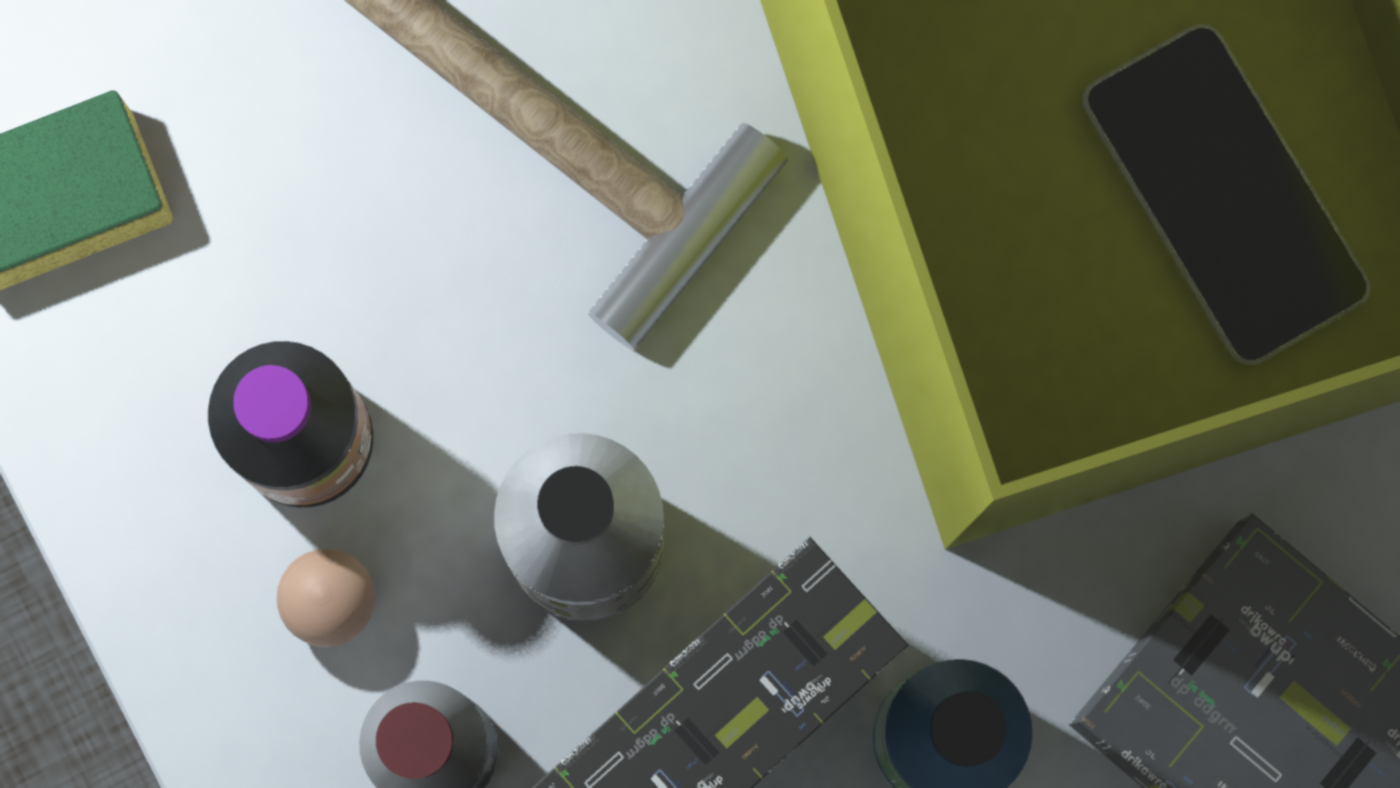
In this image, the depth of the hammer near 596,164 is roughly 1.5 m.
From the lens, the ball near 325,597 is about 1.4 m away.
The range from the camera to the bottle near 581,526 is 1.3 m.
From the look of it, pixel 1009,28 is 1.5 m from the camera.
Pixel 1127,742 and the ball near 325,597 are 0.4 m apart.
Seen from the camera, the phone near 1225,195 lies at a depth of 1.5 m.
Pixel 199,757 sits 1.5 m from the camera.
